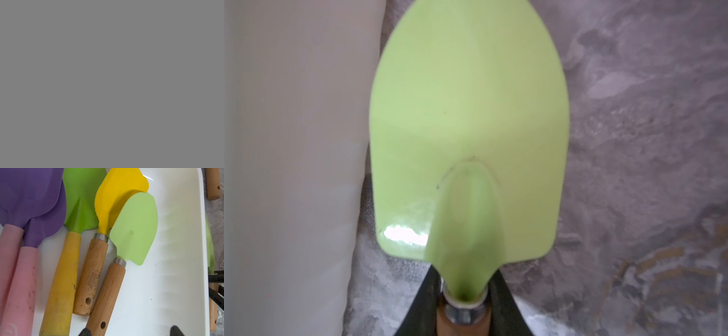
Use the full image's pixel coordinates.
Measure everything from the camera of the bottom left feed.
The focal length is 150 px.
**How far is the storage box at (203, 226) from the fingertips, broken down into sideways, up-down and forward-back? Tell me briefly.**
To get to the storage box at (203, 226): 3.4 inches right, 1.1 inches up and 4.3 inches forward.

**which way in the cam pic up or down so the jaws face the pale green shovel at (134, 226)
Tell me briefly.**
I'd say up.

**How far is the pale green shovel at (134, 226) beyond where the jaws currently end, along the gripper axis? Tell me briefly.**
Still 4.9 inches.

